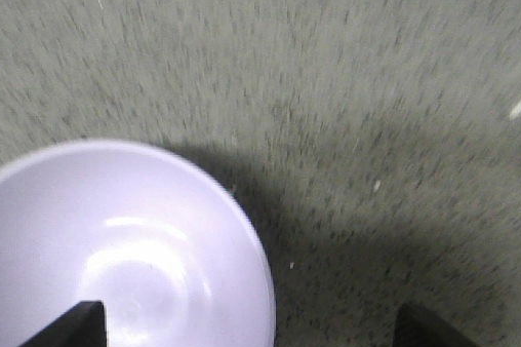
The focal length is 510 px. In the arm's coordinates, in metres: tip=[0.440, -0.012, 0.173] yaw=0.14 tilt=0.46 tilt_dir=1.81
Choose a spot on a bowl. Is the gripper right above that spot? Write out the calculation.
Bowl: at (116, 223)
Going straight down, the gripper lands at: (259, 309)
Error right in the picture ≈ -0.067 m
Error up in the picture ≈ 0.034 m
Picture right, in the arm's axes = (cos(yaw), sin(yaw)) = (cos(0.14), sin(0.14)) = (0.990, 0.140)
Picture up, in the arm's axes = (-sin(yaw), cos(yaw)) = (-0.140, 0.990)
Move = error right × picture right + error up × picture up = -0.067 × (0.990, 0.140) + 0.034 × (-0.140, 0.990) = (-0.071, 0.024) m
Goal = tip + move = (0.440, -0.012) + (-0.071, 0.024) = (0.369, 0.012) m
Length of the move = √((-0.071)² + 0.024²) = 0.075 m
Lined up (within 0.02 m)? 0.075 ≥ 0.02, so no
